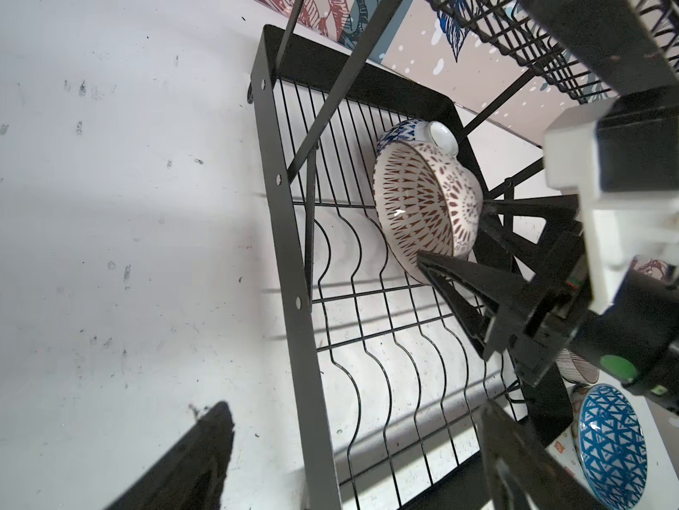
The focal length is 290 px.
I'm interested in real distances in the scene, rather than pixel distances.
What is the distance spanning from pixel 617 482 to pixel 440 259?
1.220 feet

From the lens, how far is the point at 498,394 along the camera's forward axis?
0.338 m

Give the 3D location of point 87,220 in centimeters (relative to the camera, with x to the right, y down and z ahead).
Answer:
(-18.0, -2.3, 21.6)

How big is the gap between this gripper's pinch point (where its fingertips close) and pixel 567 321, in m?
0.117

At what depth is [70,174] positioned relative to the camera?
22.1 centimetres

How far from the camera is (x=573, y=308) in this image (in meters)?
0.139

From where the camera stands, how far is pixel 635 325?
0.137m

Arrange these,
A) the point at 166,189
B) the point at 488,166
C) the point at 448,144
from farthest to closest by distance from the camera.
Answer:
the point at 488,166
the point at 448,144
the point at 166,189

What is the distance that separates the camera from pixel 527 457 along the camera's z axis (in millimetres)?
67

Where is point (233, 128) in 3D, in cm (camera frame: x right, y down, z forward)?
(-10.8, -12.2, 29.9)

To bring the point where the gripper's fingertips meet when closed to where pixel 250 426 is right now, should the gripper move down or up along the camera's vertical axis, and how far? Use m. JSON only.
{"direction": "down", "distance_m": 0.070}

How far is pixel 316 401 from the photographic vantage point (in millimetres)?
185

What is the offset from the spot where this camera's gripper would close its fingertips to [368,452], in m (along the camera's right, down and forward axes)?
(0.021, 0.108, 0.151)

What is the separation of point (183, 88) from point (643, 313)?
388 millimetres

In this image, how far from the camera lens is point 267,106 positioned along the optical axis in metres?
0.257

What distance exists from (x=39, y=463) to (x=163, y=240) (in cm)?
13.7

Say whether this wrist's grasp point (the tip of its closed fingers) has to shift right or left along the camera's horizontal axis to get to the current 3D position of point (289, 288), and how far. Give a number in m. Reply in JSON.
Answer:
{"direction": "left", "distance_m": 0.041}

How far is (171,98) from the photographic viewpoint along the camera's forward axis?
27.9cm

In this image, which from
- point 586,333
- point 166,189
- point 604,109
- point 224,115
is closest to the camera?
point 604,109

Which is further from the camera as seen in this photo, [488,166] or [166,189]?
[488,166]

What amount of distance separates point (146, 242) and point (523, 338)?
26.5 centimetres

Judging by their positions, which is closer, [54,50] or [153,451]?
[153,451]

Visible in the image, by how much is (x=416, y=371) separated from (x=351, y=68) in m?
0.253

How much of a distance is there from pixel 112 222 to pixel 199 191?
2.60 inches

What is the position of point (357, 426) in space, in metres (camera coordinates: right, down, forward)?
(0.017, 0.137, 0.248)

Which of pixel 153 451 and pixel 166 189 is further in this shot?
pixel 166 189

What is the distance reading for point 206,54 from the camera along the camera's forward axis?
12.45 inches
